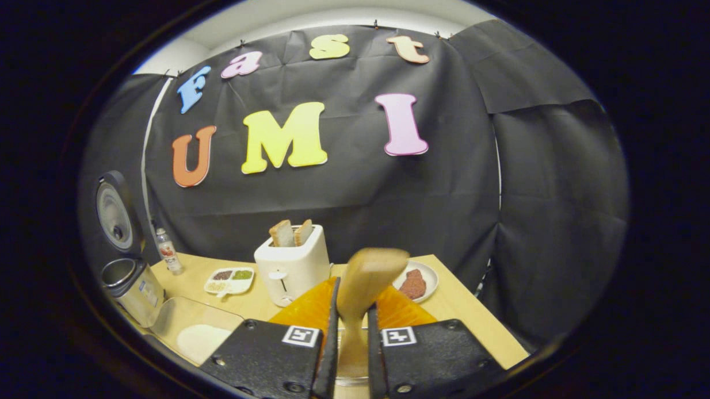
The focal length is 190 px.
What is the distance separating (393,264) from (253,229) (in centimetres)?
72.1

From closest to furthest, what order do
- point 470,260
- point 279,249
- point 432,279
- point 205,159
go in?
point 279,249, point 432,279, point 205,159, point 470,260

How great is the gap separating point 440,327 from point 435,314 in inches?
12.93

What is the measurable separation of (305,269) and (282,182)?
43.7cm

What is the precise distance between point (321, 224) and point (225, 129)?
640mm

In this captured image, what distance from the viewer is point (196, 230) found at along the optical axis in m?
0.603

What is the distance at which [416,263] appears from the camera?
488 millimetres

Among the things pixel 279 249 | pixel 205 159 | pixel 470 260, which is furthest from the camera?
pixel 470 260

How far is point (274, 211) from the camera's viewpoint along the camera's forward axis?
655 millimetres

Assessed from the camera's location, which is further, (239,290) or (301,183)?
(301,183)

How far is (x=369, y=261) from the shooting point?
0.259 ft

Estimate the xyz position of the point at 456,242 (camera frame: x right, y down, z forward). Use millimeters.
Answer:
(431, 204, 678)

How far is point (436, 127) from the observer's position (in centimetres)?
63.2

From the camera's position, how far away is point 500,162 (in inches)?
24.55

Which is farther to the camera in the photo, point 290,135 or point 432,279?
point 290,135

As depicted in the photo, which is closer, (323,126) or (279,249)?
(279,249)

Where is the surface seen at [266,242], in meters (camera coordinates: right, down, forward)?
(-0.203, 0.111, 0.381)

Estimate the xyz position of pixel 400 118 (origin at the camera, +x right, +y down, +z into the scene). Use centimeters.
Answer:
(17.2, -35.3, 62.9)

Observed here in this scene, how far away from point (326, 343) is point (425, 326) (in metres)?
0.046

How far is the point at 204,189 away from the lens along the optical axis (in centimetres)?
60.8

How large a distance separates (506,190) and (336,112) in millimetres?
806

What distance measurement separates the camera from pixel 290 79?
2.066 ft

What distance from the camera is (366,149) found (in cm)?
64.6
